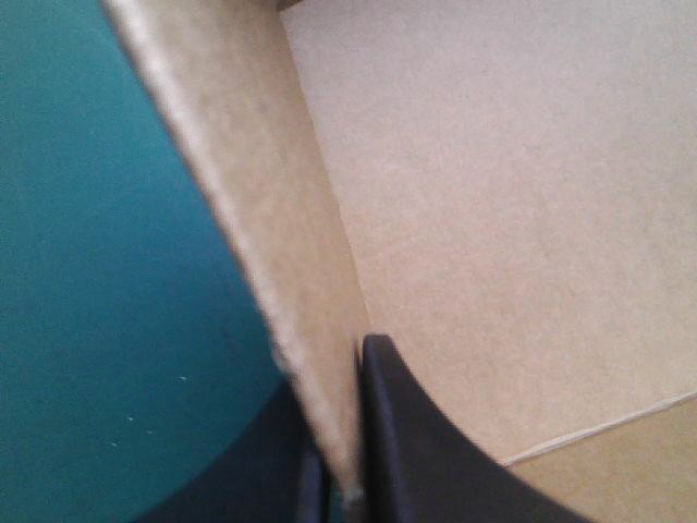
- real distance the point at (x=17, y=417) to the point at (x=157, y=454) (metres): 0.066
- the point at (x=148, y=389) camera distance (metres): 0.248
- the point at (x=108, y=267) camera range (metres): 0.249
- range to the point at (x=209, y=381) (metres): 0.248
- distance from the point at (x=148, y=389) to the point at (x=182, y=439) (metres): 0.028
